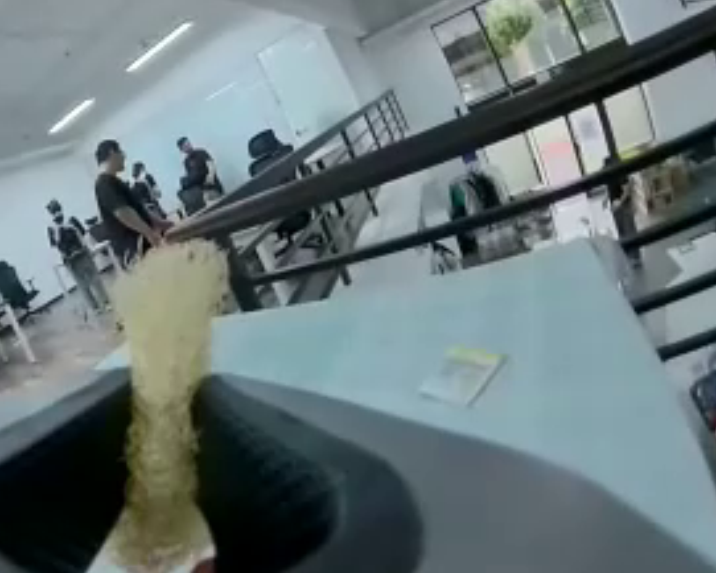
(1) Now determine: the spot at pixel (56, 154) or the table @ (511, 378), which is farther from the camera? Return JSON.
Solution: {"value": "spot at pixel (56, 154)"}
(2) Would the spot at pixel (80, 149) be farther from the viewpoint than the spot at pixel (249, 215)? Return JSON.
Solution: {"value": true}
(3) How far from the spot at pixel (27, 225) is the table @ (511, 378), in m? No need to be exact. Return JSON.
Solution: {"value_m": 6.0}
